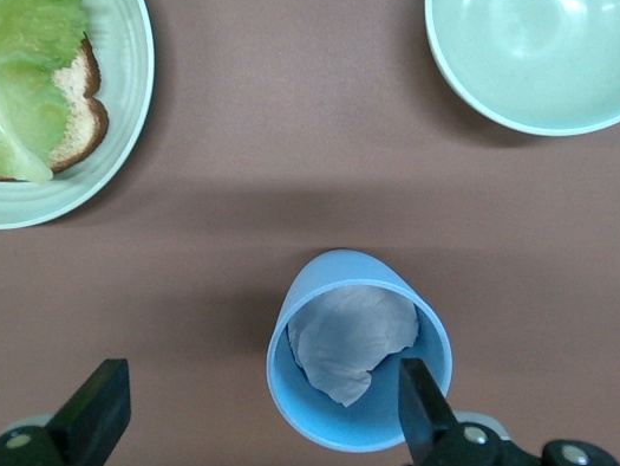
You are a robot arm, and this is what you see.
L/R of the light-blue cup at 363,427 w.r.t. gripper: right
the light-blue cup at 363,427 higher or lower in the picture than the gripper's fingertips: lower
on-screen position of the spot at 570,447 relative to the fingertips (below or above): below
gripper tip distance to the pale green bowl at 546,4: 0.249 m
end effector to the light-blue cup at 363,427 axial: 0.048 m
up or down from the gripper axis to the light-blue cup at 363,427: down
